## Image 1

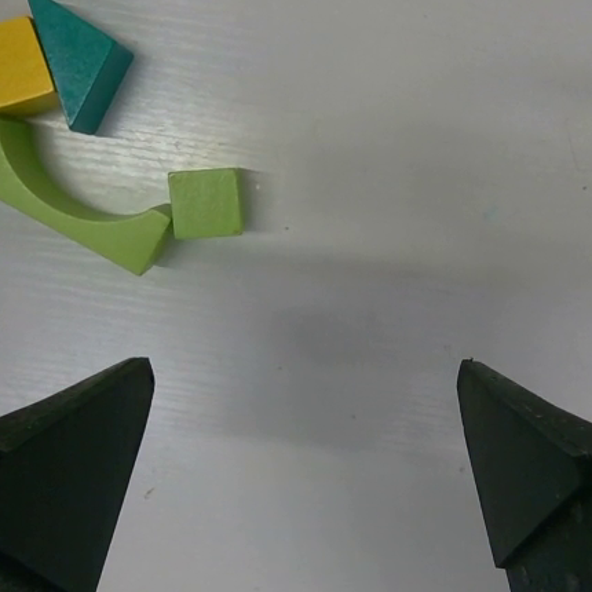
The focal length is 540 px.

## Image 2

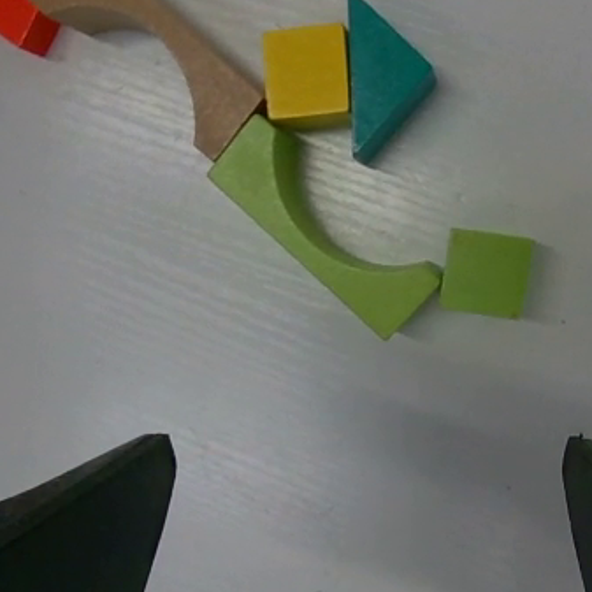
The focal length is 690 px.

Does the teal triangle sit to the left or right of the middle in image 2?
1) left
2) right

2

